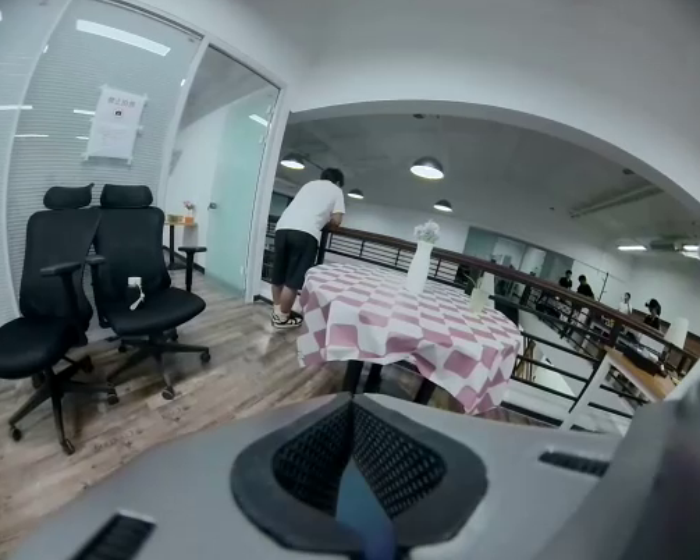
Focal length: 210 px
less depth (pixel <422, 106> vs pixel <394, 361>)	Pixel <394, 361>
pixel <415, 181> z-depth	5.5 m
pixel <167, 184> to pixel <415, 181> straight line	5.9 m
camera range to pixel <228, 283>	2.4 m
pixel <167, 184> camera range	3.2 m
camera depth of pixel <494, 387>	0.6 m
